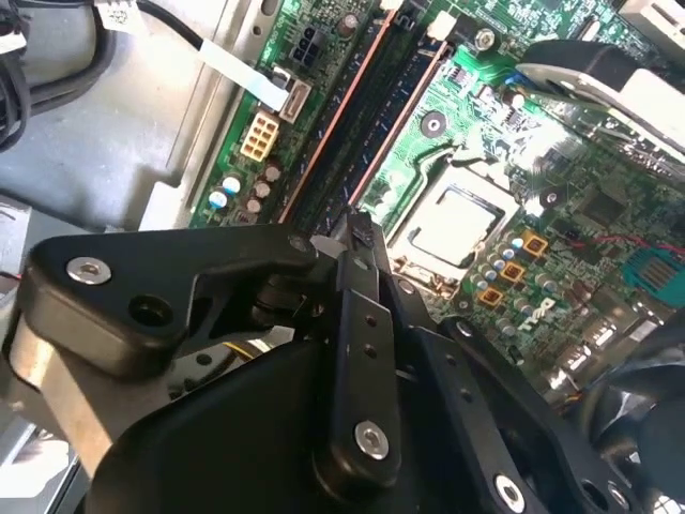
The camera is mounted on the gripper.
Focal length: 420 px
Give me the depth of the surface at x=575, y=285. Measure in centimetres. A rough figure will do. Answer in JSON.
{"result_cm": 25}
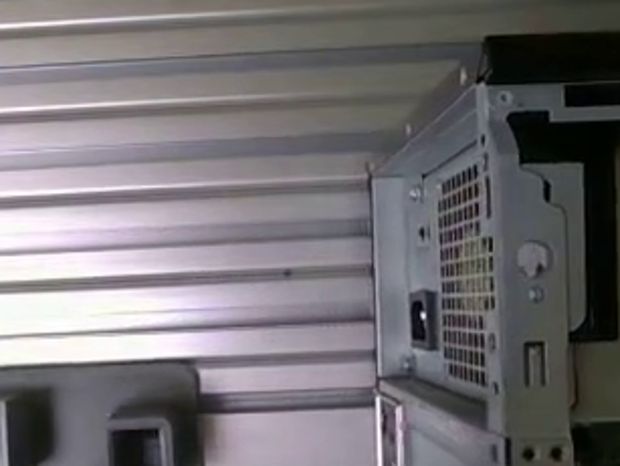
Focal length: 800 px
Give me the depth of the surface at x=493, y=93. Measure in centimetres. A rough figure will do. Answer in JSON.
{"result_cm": 22}
